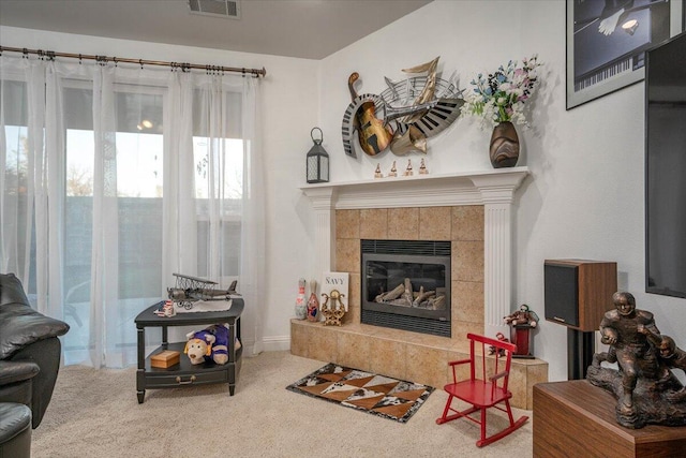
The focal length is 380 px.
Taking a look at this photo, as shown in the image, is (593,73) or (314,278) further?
(314,278)

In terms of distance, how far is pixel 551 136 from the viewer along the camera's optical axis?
7.59 feet

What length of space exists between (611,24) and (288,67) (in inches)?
101

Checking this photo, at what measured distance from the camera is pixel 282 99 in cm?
357

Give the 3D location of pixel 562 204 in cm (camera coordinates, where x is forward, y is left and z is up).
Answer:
(225, -131, 15)

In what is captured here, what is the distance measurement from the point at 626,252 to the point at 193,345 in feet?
8.67

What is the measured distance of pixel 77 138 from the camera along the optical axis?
10.3 ft

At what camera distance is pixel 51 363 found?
2.11 meters

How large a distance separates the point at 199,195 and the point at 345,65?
69.1 inches

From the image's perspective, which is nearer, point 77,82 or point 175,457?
point 175,457

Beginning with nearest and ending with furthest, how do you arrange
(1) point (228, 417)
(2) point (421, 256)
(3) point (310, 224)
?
(1) point (228, 417) < (2) point (421, 256) < (3) point (310, 224)

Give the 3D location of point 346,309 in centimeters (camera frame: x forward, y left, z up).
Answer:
(330, -3, -70)

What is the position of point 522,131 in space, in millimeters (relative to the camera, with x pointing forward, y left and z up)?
(2484, -1185, 644)

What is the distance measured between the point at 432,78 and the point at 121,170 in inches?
104

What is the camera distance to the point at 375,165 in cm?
326

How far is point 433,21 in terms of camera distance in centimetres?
286

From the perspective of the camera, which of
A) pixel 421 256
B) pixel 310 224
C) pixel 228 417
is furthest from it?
pixel 310 224

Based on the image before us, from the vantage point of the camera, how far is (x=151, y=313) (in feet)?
8.73

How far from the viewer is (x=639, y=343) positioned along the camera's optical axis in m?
1.29

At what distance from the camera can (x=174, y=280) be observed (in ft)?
10.6

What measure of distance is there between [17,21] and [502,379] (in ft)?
14.6

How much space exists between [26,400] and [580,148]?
3.28 metres
